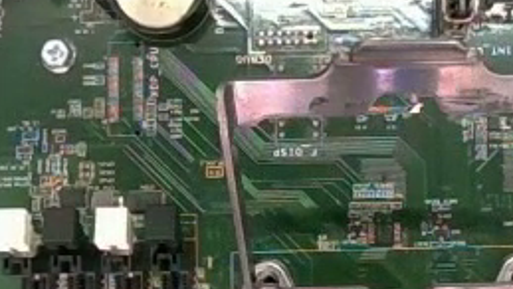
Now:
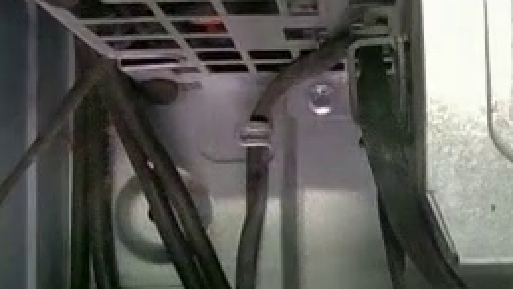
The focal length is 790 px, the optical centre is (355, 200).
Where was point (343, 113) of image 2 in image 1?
out of view
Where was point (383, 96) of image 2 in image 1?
out of view
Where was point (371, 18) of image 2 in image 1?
out of view
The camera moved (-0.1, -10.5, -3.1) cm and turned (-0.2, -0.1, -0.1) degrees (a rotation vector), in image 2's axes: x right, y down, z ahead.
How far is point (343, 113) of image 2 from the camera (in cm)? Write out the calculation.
In image 1: out of view, so can't triangulate
Depth by eye ≈ 22.8 cm
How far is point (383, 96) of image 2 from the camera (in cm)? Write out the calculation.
In image 1: out of view, so can't triangulate
Depth by eye ≈ 14.9 cm
